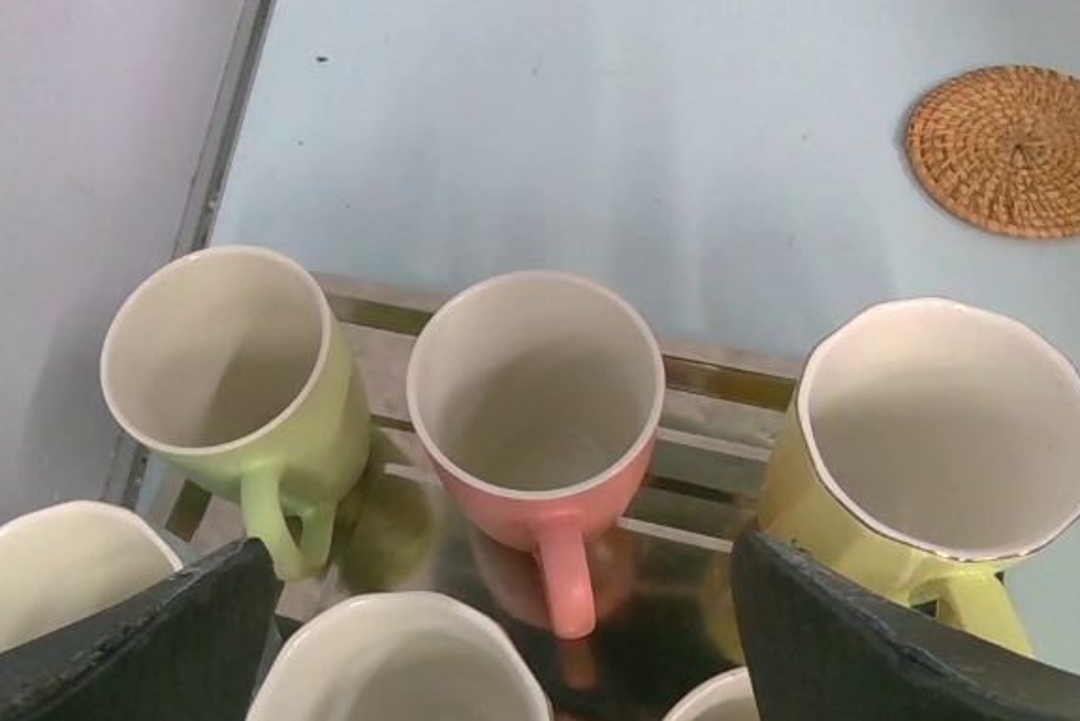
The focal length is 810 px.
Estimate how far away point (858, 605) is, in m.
0.105
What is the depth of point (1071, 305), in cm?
36.3
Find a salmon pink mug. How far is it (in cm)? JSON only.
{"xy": [537, 377], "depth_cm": 31.4}
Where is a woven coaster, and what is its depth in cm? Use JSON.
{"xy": [1018, 136], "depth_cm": 39.7}
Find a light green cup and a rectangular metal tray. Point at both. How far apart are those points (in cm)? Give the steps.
Light green cup: pixel (232, 381), depth ≈ 33.1 cm
Rectangular metal tray: pixel (614, 676), depth ≈ 32.0 cm
Difference across the image ≈ 19.4 cm
Depth difference = 33.1 - 32.0 = 1.1 cm
Distance = √(difference across the image² + depth difference²) = √(19.4² + 1.1²) = 19.4 cm
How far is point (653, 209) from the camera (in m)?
0.405
